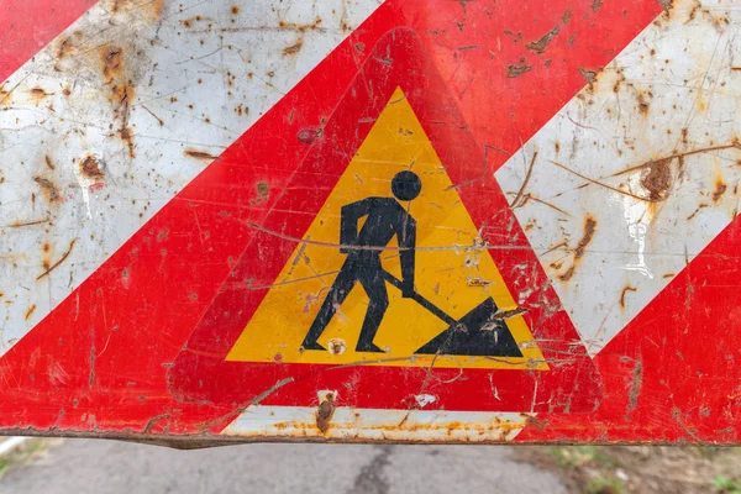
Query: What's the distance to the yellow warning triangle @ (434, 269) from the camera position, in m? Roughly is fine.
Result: ~0.37 m
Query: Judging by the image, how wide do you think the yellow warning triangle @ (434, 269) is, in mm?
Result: ~175 mm
